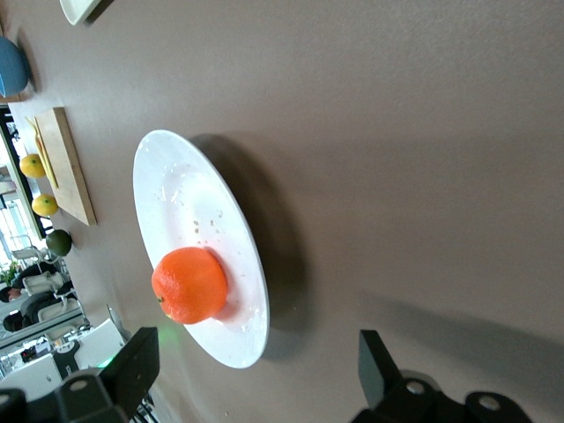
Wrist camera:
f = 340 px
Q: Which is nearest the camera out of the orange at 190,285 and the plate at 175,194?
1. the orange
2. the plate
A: 1
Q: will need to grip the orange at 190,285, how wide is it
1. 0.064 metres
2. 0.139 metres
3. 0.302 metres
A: 1
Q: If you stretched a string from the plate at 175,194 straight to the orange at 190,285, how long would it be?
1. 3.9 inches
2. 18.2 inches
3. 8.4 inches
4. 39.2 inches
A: 1
